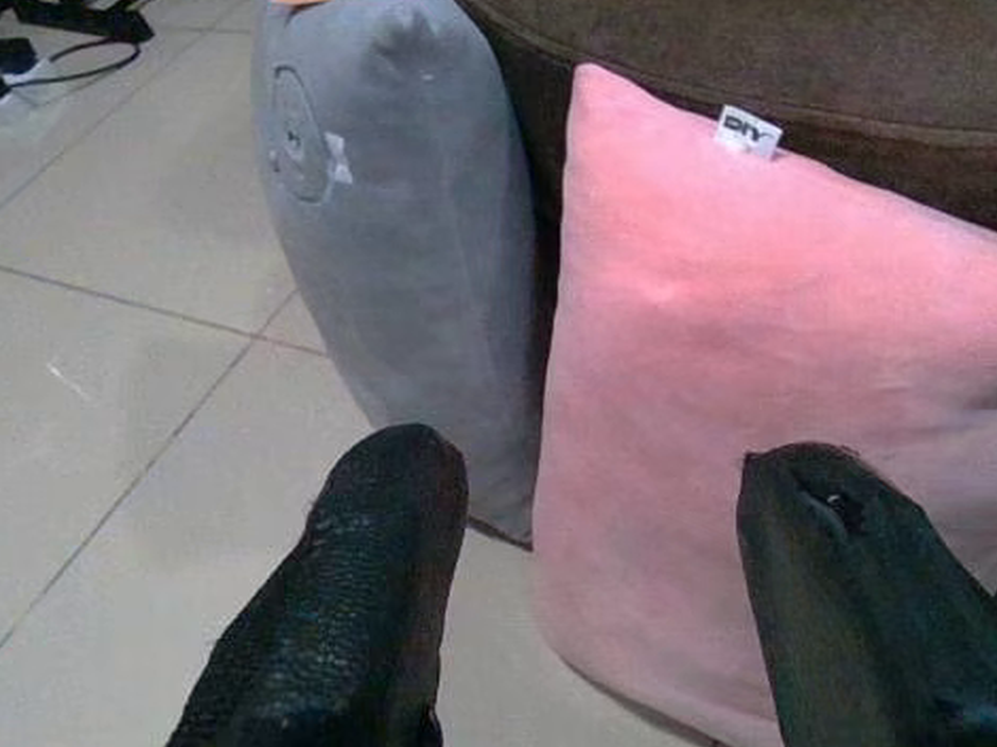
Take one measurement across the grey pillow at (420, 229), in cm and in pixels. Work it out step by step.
Physical size ≈ 15.8 cm
Opposite edges: (283, 244), (532, 217)
Size in the image = √((532 − 283)² + (244 − 217)²) = 250 px
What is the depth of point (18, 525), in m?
0.83
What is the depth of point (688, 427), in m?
0.39
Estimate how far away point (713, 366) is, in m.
0.37
